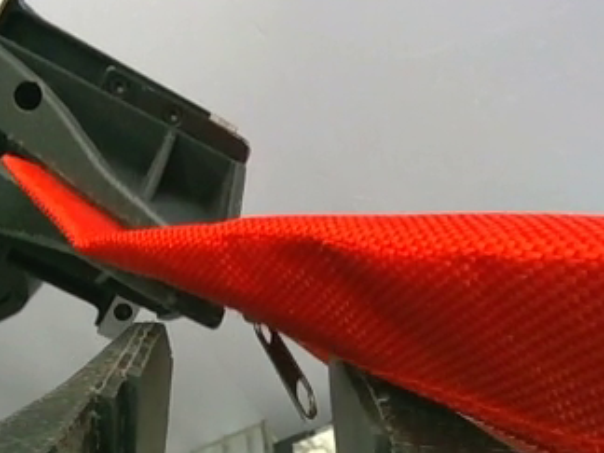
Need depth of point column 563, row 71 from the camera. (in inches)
Maybe 27.0 in.

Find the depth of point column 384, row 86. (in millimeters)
Maybe 672 mm.

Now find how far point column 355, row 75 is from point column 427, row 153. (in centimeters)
10.6 cm

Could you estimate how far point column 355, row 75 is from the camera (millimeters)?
The camera is 665 mm from point column 355, row 75.

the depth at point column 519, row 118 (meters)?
Somewhere near 0.700 m.

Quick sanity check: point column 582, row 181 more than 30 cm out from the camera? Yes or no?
yes

